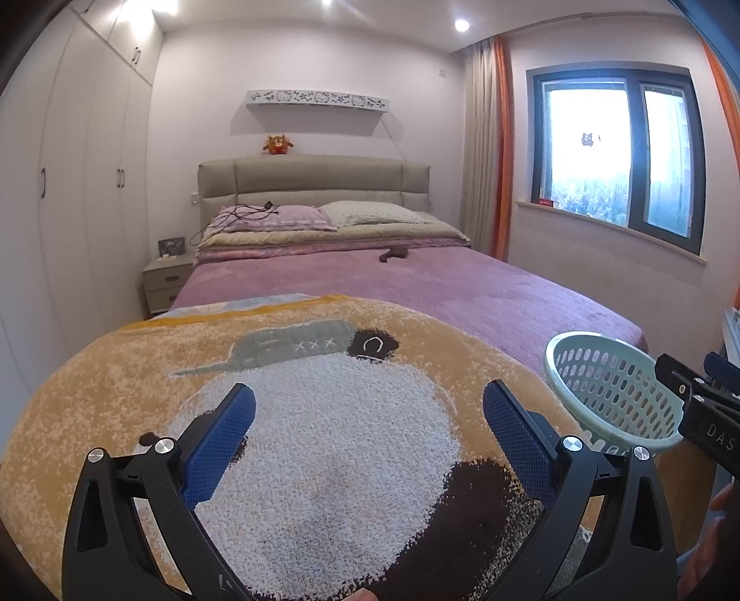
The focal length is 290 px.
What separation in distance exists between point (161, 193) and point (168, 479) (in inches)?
97.17

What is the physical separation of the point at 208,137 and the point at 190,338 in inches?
86.28

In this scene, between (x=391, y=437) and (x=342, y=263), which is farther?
(x=342, y=263)

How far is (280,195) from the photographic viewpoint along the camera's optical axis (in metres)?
1.874

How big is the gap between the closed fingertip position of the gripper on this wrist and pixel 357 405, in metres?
0.106

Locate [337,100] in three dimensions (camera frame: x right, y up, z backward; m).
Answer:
(-0.265, 1.662, -1.840)

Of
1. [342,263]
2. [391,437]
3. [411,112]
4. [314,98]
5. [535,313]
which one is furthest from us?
[411,112]

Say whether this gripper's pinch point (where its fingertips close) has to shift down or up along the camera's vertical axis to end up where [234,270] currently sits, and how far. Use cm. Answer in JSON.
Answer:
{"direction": "up", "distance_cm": 20.1}

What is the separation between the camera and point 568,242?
66.40 inches

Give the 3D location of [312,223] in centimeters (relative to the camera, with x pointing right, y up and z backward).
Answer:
(-33.1, 47.0, -154.4)

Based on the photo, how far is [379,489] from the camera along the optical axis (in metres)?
0.155

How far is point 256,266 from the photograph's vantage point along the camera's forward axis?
4.149 feet

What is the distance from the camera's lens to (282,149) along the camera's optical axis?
1.878 metres

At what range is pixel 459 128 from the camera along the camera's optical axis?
2379 mm

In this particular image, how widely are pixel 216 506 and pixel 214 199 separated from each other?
209.9 cm

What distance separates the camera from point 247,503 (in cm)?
13.5

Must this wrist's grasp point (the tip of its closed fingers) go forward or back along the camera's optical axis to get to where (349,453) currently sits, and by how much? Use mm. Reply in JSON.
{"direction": "forward", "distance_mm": 50}

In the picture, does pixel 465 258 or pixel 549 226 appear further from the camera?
pixel 549 226

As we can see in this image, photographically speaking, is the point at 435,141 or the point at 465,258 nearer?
the point at 465,258

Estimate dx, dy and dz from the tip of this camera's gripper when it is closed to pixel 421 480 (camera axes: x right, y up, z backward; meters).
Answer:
(0.033, -0.079, -0.030)

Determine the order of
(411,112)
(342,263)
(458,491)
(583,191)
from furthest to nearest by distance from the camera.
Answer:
(411,112) → (583,191) → (342,263) → (458,491)

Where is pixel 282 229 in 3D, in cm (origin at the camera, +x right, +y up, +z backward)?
(-49.5, 43.0, -150.2)

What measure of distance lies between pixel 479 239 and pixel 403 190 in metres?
0.798

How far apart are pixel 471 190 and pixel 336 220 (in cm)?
150.4

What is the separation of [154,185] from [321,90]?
1546mm

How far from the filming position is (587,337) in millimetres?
377

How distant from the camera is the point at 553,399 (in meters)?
0.221
